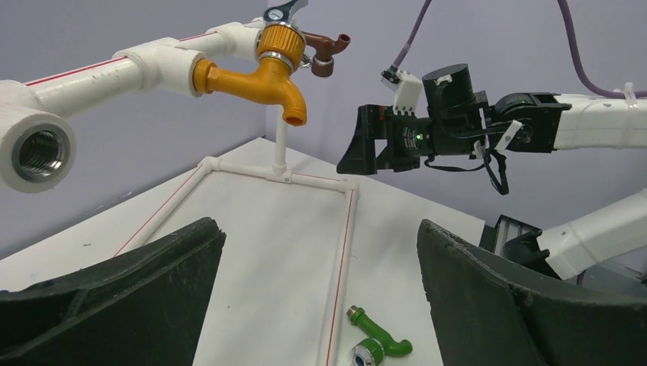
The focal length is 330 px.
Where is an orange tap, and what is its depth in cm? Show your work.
Pixel: (265, 87)
Edge pixels: (193, 75), (290, 75)
Apparent size = 290 - 193 = 97 px
Real size: about 7.7 cm
Distance from the camera = focal length * real size / apparent size = 330 * 7.7 / 97 = 26.2 cm
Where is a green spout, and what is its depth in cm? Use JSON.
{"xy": [396, 348], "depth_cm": 47.0}
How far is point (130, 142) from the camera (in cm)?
69.6
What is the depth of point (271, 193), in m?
0.80
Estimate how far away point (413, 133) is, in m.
0.46
